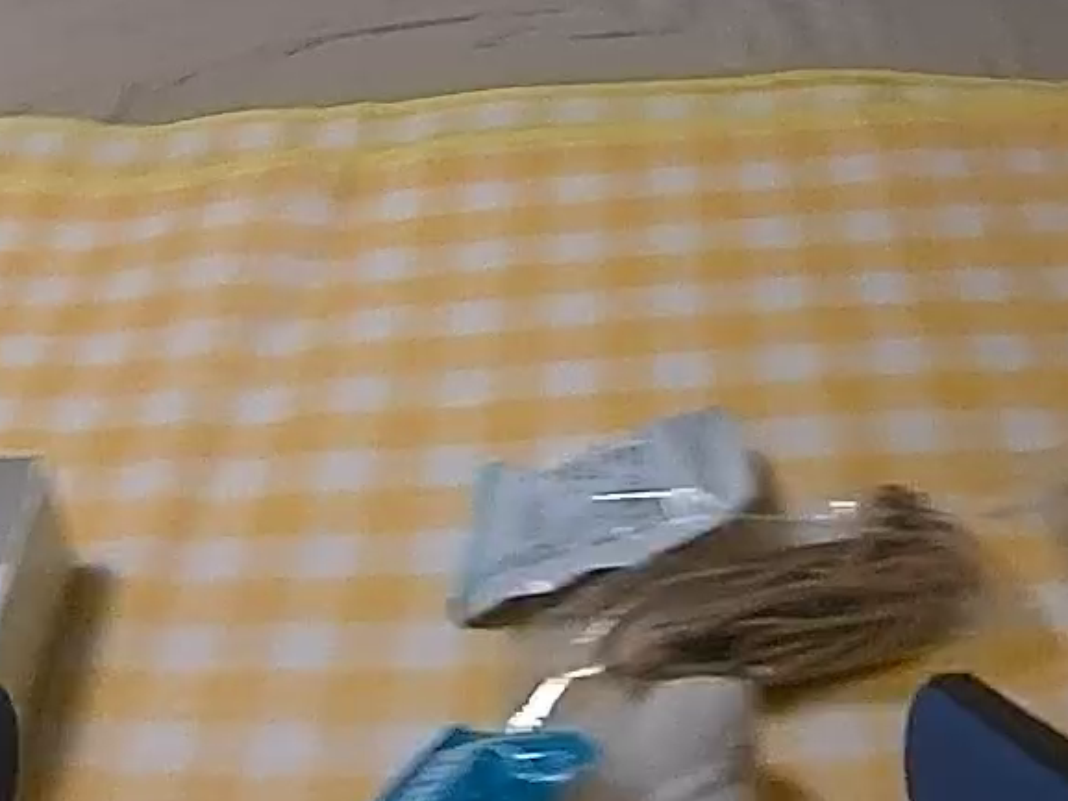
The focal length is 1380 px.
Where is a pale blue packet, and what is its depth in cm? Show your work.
Position in the image: (652, 492)
Endpoints: (465, 548), (746, 448)
Apparent size = √((746 − 465)² + (548 − 448)²) = 298 px
Actual size ≈ 9.2 cm
Depth = focal length × actual size / apparent size = 1380 × 9.2 / 298 = 42.6 cm
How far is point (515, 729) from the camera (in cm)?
37.6
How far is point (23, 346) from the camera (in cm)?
56.0
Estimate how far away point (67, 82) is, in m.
0.737
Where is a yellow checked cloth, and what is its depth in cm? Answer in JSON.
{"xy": [261, 341], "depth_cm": 53.9}
